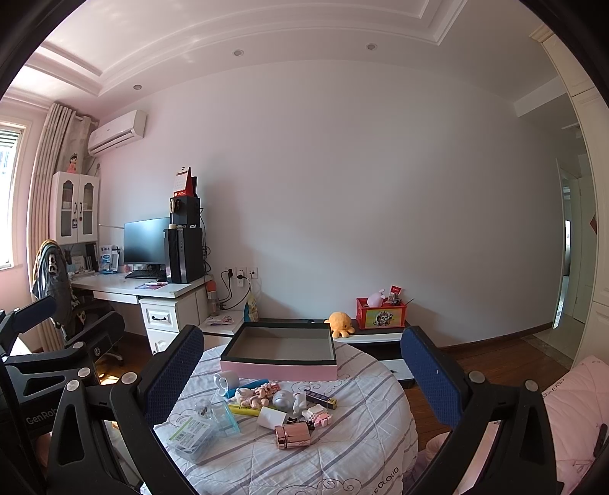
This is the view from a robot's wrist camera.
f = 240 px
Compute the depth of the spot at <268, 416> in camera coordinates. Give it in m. 0.33 metres
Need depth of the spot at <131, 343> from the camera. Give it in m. 1.69 metres
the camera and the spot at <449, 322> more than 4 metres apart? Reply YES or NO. NO
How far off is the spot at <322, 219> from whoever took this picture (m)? 1.63 metres
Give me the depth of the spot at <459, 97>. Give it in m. 1.51 metres
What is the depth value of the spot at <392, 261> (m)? 1.62 metres
